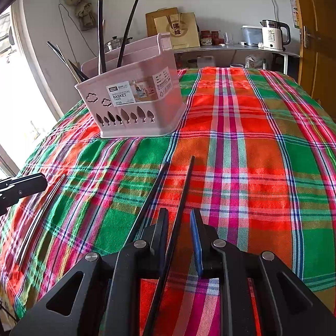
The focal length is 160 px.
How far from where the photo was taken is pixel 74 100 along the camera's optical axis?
1.217 meters

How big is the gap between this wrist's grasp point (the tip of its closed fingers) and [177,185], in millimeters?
39

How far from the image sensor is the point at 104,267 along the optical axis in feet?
0.208

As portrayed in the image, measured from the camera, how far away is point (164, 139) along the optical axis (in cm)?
21.2

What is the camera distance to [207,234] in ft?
0.290

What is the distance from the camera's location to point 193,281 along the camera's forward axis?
0.315 ft

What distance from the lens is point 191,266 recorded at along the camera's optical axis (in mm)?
105

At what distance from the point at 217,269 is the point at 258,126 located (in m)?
0.192

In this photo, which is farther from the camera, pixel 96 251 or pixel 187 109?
pixel 187 109

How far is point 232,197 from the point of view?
0.134m

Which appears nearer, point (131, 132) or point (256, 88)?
point (131, 132)

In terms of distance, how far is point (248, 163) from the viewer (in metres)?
0.152

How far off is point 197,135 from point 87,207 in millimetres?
164

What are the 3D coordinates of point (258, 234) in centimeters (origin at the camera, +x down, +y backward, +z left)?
(5.4, -10.5, -7.3)

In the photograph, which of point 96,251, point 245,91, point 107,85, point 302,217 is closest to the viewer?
point 302,217

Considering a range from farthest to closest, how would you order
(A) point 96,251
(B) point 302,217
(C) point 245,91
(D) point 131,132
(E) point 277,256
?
(C) point 245,91, (D) point 131,132, (A) point 96,251, (B) point 302,217, (E) point 277,256

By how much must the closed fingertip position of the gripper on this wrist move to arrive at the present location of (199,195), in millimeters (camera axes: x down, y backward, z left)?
(-15, -17, -20)

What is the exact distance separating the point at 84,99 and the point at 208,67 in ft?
1.423

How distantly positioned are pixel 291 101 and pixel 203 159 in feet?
0.797

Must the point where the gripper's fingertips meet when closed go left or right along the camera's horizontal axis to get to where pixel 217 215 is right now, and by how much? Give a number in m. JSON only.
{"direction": "right", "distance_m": 0.033}

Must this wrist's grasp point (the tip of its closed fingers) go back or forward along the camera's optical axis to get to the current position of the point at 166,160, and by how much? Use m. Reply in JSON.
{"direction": "forward", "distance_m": 0.060}

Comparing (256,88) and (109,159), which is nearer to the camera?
(109,159)

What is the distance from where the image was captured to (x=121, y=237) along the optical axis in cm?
13.5

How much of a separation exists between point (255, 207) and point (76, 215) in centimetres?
19.6

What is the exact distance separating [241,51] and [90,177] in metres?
1.535

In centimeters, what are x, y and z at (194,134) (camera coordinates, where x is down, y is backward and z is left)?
(-4.5, -20.5, -3.5)

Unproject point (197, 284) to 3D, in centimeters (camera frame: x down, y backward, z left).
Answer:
(8.6, -9.4, -2.1)
